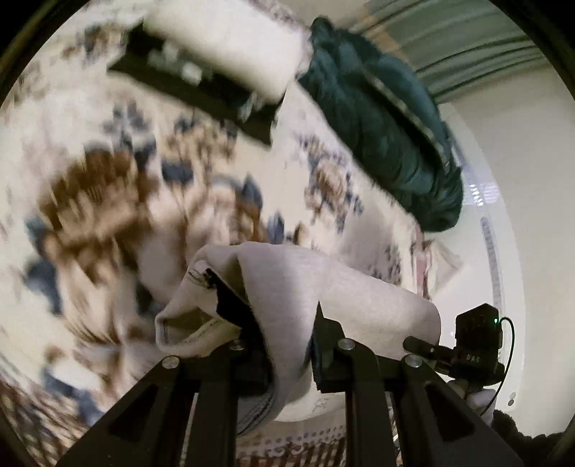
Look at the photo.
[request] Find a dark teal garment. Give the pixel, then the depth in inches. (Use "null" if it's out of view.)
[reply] (388, 119), 20.0 in
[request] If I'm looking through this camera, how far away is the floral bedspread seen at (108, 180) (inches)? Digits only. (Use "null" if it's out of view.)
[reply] 8.0
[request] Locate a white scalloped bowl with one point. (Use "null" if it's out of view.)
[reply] null
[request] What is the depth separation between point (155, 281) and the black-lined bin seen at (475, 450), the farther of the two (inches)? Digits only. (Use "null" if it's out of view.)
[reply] null
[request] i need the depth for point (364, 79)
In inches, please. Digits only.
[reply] 18.2
